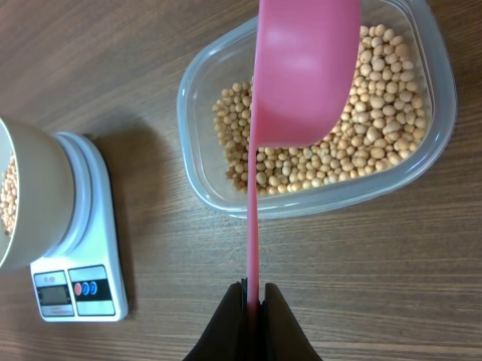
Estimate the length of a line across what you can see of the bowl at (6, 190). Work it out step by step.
Physical span ≈ 13.2 cm
Endpoints: (6, 120), (6, 270)
Span in pixels = 270 − 120 = 150 px
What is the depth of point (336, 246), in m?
0.242
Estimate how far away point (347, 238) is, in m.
0.238
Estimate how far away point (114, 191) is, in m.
0.365
